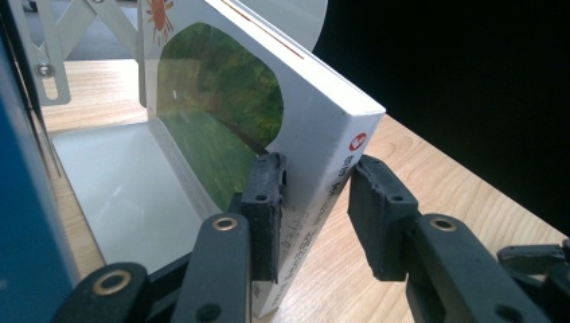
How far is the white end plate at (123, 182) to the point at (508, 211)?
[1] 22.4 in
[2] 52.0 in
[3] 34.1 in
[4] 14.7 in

[4] 14.7 in

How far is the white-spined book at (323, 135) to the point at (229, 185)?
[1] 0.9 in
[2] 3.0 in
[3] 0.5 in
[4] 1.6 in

[2] 3.0 in

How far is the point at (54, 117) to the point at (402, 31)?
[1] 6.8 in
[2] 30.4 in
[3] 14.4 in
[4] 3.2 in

[2] 30.4 in

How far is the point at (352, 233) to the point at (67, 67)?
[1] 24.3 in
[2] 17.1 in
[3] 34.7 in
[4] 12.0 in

[4] 12.0 in

